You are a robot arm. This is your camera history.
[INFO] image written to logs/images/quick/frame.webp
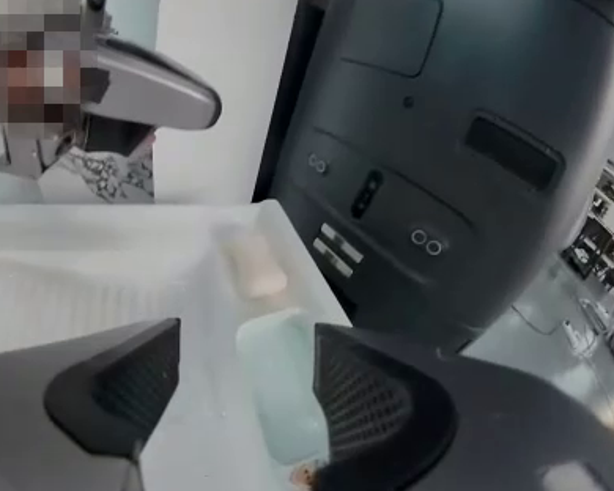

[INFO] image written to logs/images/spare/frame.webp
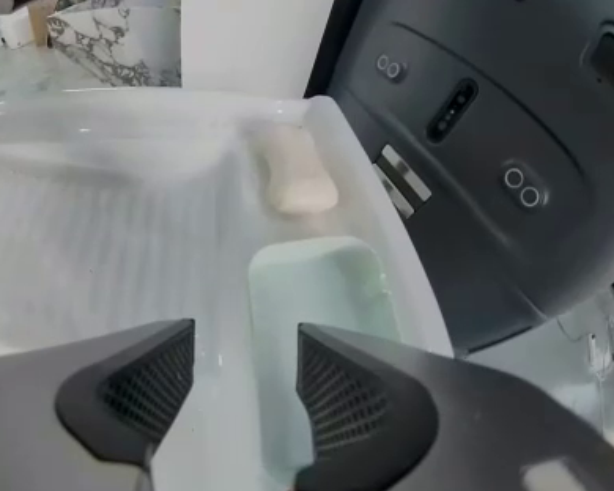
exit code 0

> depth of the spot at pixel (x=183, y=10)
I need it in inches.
The spot at pixel (x=183, y=10) is at a depth of 8.5 in.
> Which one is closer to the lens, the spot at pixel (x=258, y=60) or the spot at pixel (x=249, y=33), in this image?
Depth-wise, of the spot at pixel (x=258, y=60) and the spot at pixel (x=249, y=33), the nearer is the spot at pixel (x=249, y=33).
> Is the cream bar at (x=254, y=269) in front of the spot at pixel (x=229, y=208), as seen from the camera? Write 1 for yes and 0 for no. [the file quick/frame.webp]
1
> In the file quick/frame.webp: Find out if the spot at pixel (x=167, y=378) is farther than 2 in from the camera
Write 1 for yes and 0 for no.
1
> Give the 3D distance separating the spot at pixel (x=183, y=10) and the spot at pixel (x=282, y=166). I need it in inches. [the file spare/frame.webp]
distance from the spot at pixel (x=183, y=10) to the spot at pixel (x=282, y=166) is roughly 12.8 in
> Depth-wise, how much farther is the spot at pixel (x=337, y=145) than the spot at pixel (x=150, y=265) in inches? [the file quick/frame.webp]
Compared with the spot at pixel (x=150, y=265), the spot at pixel (x=337, y=145) is farther from the lens by 6.2 in.
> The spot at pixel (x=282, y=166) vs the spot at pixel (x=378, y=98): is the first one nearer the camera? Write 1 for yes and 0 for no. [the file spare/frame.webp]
1
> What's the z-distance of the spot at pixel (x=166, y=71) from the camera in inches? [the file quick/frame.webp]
From the look of it, the spot at pixel (x=166, y=71) is 3.4 in from the camera.
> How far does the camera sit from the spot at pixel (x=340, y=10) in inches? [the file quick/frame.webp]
The camera sees the spot at pixel (x=340, y=10) at a depth of 12.0 in.
